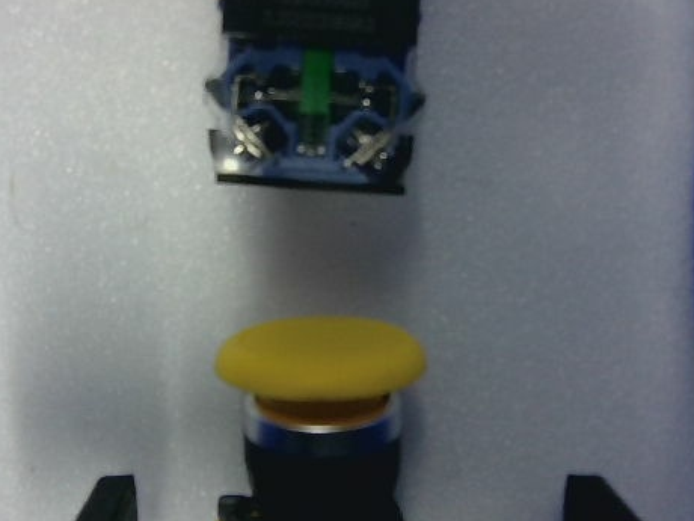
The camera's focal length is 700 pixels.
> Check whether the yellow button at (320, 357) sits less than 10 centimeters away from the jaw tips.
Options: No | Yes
Yes
